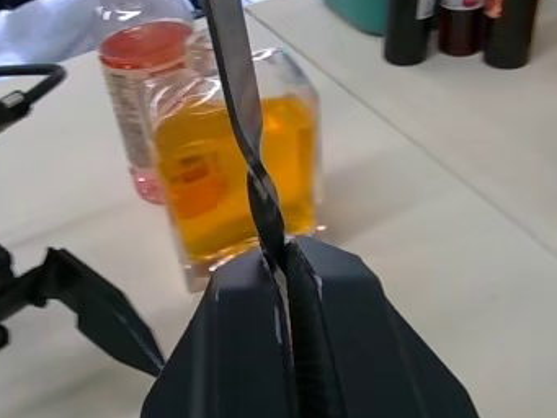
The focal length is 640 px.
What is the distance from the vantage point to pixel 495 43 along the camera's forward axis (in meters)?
0.539

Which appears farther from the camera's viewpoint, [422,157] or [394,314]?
[422,157]

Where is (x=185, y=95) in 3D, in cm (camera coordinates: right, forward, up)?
(-4.8, 32.6, 5.8)

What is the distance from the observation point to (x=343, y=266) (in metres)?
0.083

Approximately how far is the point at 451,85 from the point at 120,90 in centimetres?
27.8

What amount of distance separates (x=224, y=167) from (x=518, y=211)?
194mm

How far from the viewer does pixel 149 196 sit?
0.441 metres

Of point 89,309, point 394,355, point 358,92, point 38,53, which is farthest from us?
point 38,53

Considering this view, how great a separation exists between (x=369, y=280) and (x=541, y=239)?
344 millimetres

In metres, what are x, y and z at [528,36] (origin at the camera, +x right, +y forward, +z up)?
(0.199, 0.535, 0.138)

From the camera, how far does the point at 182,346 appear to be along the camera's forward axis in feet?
0.239

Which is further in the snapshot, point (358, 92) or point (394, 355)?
point (358, 92)

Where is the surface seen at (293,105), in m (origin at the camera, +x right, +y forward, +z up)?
(0.007, 0.326, 0.052)

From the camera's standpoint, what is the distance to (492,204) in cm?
42.1

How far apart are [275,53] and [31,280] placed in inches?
6.54

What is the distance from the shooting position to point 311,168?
0.350m

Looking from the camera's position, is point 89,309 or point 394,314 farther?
point 89,309

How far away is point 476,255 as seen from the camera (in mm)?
387

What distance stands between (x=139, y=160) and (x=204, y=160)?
107 millimetres

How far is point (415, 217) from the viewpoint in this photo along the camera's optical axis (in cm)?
41.6

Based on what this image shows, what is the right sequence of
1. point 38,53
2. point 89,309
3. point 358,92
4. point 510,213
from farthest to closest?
point 38,53
point 358,92
point 510,213
point 89,309

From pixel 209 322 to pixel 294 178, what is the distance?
279mm

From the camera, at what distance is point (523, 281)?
1.211 ft
